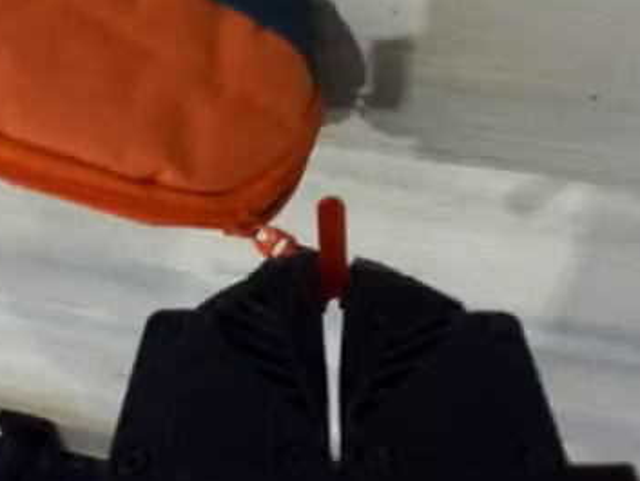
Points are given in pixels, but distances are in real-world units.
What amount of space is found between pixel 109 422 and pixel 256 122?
347mm

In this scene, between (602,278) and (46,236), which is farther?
(46,236)

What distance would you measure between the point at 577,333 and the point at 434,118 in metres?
0.135

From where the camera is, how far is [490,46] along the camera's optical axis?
239 mm

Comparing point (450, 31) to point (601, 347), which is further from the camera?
point (601, 347)

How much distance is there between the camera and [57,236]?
0.362 meters

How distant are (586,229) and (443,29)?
10.8 cm

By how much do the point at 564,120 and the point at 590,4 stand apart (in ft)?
0.147

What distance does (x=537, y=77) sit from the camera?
24.2 centimetres

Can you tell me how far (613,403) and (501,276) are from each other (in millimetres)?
105

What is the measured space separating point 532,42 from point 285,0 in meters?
0.090

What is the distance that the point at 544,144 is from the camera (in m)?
0.259

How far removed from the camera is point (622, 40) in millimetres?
228

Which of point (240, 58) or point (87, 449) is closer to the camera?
point (240, 58)

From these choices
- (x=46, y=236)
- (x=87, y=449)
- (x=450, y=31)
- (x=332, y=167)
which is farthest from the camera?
(x=87, y=449)

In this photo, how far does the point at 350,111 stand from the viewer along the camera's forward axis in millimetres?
270

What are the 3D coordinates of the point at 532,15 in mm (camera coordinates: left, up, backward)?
(-74, 79, -229)

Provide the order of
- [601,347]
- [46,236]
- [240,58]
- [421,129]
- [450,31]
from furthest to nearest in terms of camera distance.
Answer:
[46,236]
[601,347]
[421,129]
[450,31]
[240,58]

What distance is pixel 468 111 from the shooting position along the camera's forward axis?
258mm

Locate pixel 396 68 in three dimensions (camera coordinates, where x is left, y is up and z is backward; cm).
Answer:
(-2.9, 6.6, -25.3)

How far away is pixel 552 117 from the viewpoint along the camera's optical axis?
0.251m

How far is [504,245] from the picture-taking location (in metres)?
0.297

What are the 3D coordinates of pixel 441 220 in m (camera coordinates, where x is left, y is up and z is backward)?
(-0.054, 0.009, -0.296)
